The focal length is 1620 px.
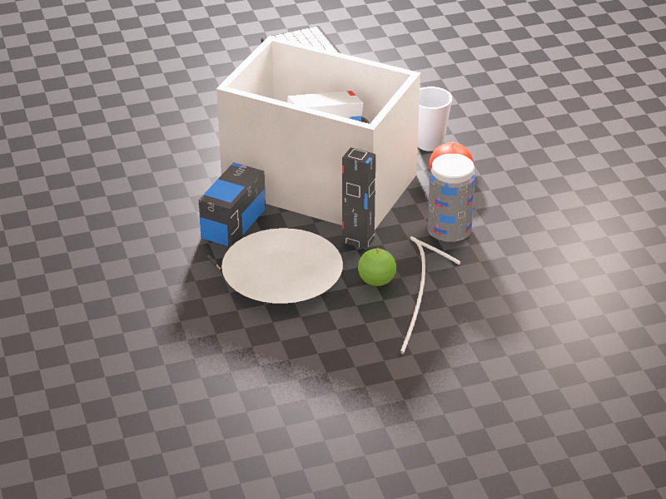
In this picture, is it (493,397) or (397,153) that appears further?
(397,153)

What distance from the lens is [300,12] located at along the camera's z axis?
3469mm

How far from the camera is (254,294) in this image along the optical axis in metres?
2.693

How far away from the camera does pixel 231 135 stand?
112.83 inches

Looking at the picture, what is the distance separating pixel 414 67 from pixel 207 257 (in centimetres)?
73.6

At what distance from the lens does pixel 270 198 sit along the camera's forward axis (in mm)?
2910

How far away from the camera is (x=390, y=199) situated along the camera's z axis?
9.499 feet

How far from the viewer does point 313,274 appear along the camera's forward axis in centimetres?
275.3

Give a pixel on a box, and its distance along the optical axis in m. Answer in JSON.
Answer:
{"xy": [358, 197], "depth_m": 2.754}

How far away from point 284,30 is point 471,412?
1205 millimetres

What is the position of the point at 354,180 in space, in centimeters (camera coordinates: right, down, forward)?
(3.6, -11.8, 273.6)

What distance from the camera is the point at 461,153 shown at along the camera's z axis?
292.5cm

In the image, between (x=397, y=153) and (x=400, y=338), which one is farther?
(x=397, y=153)

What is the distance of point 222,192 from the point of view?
280.5 cm

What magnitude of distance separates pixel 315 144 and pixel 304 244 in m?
0.176

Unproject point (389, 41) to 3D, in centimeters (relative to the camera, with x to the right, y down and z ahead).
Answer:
(11.7, -43.3, 337.3)

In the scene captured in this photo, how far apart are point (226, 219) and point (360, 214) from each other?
0.233 metres

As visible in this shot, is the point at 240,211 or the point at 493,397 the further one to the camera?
the point at 240,211
